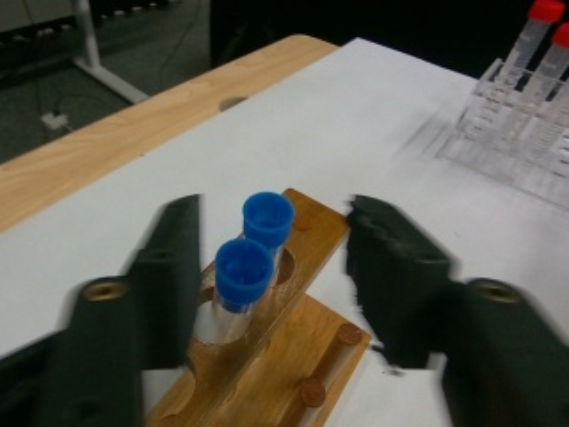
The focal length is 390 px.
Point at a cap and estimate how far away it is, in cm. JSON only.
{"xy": [267, 209], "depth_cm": 12.5}
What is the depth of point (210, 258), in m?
0.261
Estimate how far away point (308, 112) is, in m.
0.402
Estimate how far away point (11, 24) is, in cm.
139.7
